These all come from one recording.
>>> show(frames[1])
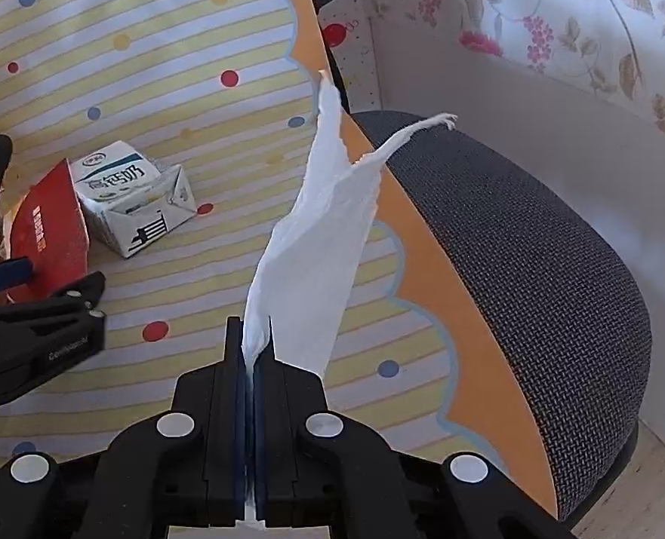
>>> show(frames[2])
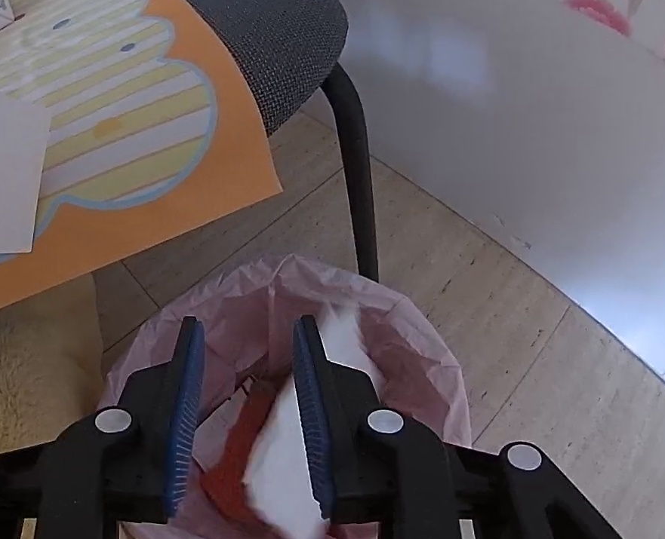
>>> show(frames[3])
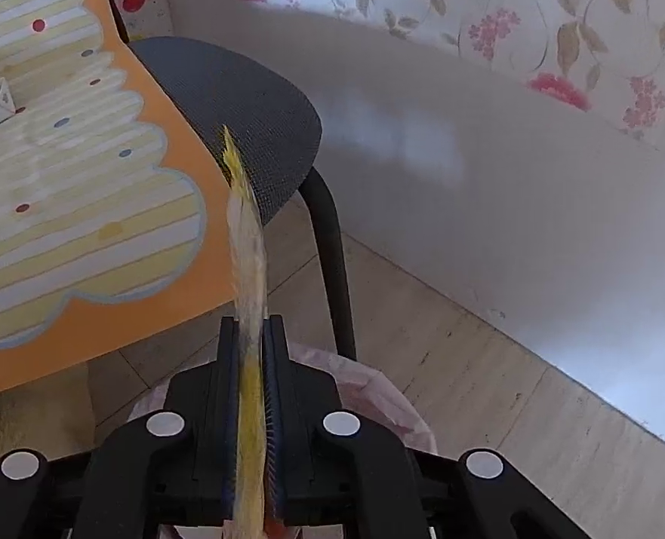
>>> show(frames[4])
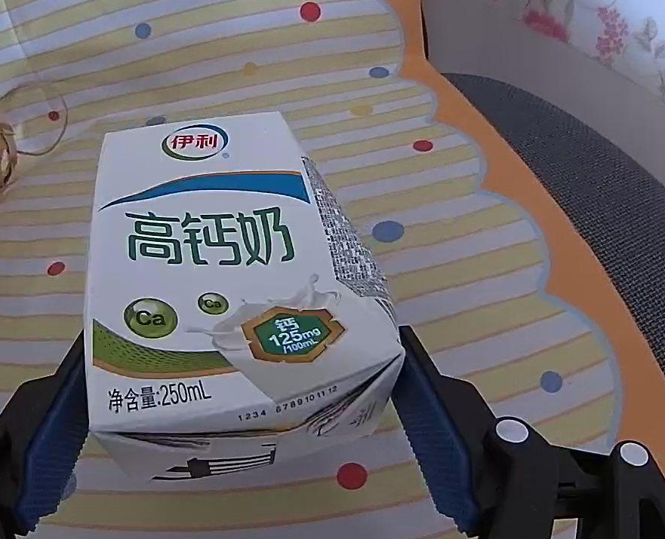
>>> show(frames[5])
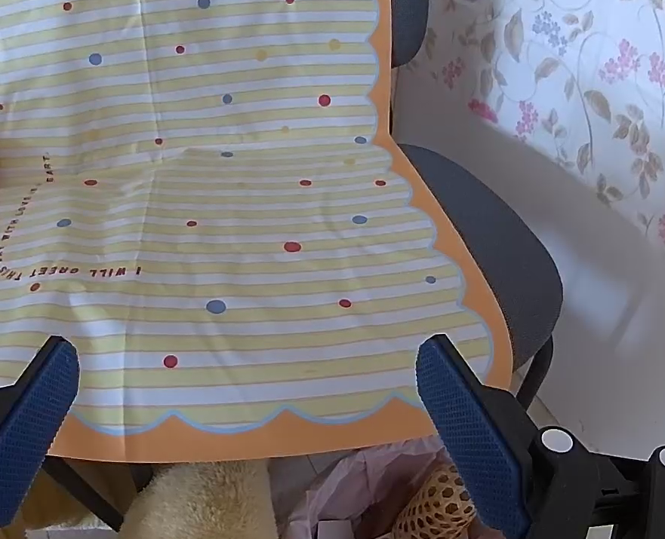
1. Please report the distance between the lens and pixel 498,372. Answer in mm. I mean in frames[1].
185
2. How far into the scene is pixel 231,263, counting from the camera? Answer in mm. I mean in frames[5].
389
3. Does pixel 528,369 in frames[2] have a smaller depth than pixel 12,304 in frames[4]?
no
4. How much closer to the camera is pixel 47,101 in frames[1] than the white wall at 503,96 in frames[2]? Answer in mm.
221
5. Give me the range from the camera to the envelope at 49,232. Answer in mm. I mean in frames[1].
267
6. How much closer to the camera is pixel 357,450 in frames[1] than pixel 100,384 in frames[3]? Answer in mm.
573
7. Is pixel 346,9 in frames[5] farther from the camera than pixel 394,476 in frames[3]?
yes
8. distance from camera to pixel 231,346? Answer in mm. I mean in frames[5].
323
